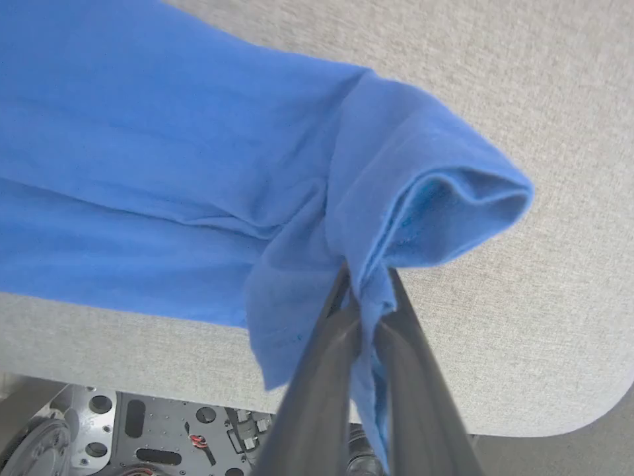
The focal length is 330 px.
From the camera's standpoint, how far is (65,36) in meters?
0.131

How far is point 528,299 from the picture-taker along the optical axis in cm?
19.1

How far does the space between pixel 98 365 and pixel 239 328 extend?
0.088 metres

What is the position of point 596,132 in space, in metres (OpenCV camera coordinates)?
(0.157, -0.060, 0.163)

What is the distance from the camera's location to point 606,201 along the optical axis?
0.176m

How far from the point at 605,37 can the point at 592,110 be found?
1.49 inches

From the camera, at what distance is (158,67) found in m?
0.135

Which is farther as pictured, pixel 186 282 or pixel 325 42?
pixel 186 282

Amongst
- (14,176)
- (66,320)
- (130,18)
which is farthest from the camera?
(66,320)

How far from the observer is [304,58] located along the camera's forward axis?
137 millimetres

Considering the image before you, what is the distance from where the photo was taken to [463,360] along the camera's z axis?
0.201 meters

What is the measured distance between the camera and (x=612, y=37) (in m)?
0.151

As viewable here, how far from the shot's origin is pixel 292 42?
5.66 inches

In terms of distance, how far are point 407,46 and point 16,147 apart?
0.174 m

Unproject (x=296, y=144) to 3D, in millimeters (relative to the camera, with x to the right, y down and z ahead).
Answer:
(-9, -42, 149)

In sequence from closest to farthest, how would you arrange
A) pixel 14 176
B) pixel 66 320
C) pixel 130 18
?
pixel 130 18 → pixel 14 176 → pixel 66 320

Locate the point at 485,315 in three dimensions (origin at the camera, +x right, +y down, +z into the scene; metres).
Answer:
(0.105, 0.048, 0.191)

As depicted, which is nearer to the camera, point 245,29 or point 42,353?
point 245,29

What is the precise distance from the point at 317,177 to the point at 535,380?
0.214 metres

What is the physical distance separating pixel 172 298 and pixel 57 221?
0.199 ft

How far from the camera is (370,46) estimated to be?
14.6 cm

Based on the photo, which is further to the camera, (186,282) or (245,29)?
(186,282)

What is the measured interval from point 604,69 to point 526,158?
6.5 centimetres
